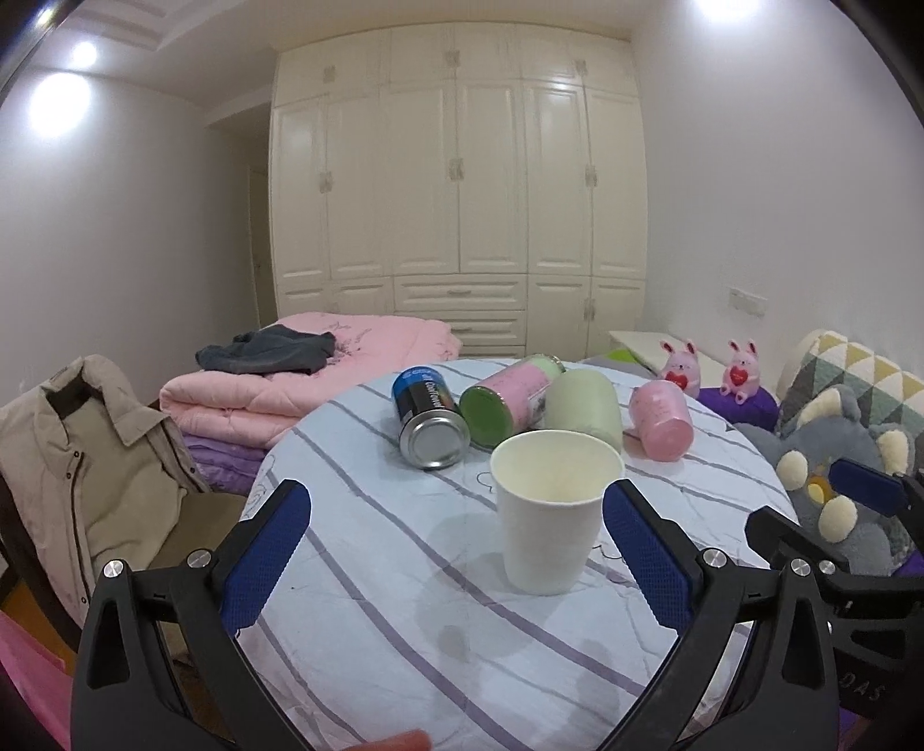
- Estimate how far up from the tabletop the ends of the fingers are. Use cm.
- 11.0 centimeters
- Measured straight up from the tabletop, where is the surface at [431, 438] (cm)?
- 3.2 centimeters
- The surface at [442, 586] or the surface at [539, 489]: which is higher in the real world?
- the surface at [539, 489]
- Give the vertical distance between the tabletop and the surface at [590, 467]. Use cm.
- 7.1 centimeters
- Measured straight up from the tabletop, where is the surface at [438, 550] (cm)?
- 0.0 centimeters
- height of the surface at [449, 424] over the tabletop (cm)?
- 4.3 centimeters
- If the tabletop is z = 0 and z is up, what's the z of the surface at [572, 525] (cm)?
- 6.7 centimeters
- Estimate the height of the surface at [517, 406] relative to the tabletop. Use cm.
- 4.3 centimeters
